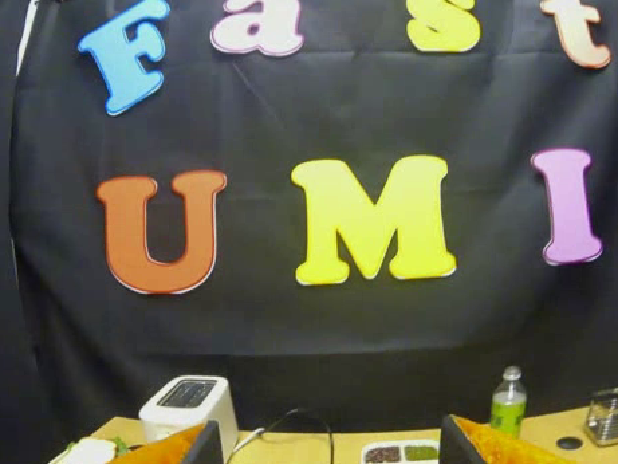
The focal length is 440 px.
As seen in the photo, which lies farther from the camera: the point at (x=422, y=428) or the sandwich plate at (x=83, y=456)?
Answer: The point at (x=422, y=428), by depth.
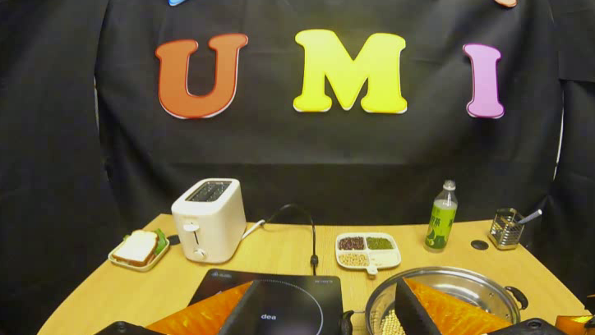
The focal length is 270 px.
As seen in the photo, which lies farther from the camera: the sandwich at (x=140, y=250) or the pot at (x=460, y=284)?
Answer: The sandwich, by depth.
